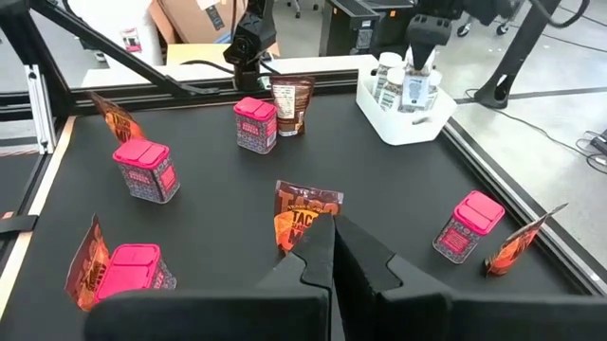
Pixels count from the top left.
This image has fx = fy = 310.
need width of the pink box at (x=256, y=112)
Use a full sentence.
=> To grasp the pink box at (x=256, y=112), the gripper must open about 7.1 cm.
Of the orange-brown sachet at (x=302, y=202) and the pink box at (x=256, y=112), which lies nearer to the camera? Use a full sentence.
=> In the depth comparison of the orange-brown sachet at (x=302, y=202) and the pink box at (x=256, y=112), the closer one is the orange-brown sachet.
Longest visible extent of the pink tin at (x=477, y=216)? Use a full sentence.
=> In real life, the pink tin at (x=477, y=216) is about 10.0 cm long.
